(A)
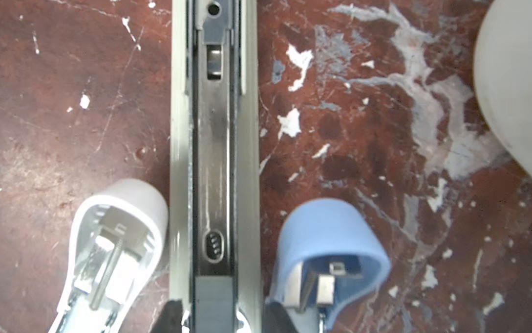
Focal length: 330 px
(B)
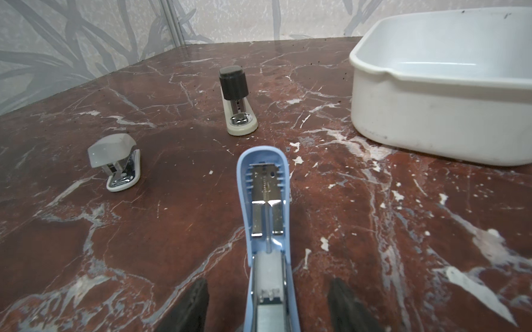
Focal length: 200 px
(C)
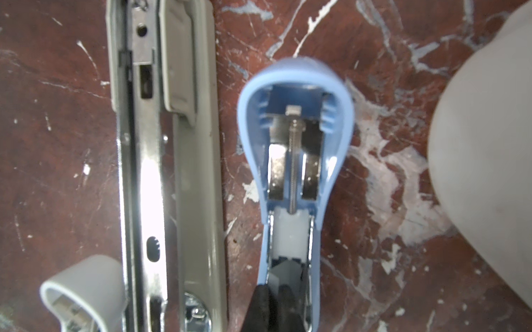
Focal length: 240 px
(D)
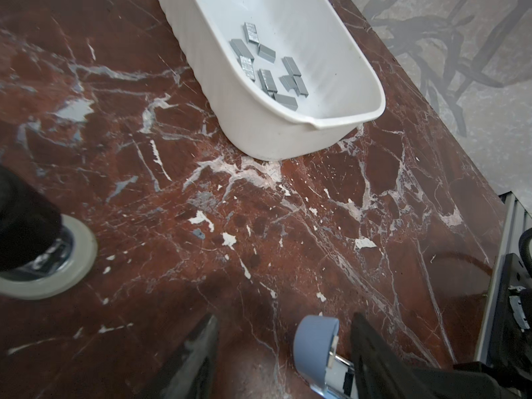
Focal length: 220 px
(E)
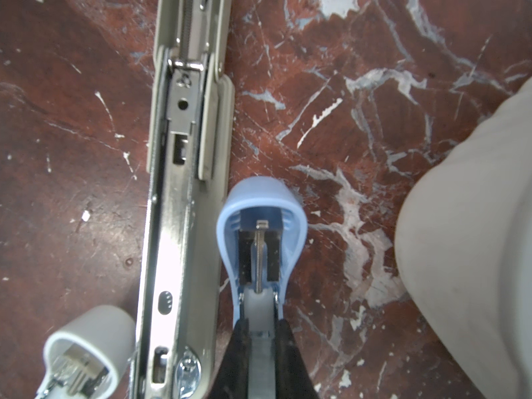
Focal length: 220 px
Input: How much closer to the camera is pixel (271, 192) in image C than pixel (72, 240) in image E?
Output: 2.2 centimeters
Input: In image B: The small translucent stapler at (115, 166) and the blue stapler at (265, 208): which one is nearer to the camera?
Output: the blue stapler
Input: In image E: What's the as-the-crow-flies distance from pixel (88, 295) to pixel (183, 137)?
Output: around 9.2 centimeters
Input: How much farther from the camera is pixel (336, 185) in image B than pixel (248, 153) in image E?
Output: 4.9 centimeters
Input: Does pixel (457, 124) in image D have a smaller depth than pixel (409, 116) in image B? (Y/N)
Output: N
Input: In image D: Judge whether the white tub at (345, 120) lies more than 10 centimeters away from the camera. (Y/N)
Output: Y
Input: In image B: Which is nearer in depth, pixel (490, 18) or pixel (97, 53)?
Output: pixel (490, 18)
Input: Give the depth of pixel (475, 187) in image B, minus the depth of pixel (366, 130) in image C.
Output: 4.6 centimeters
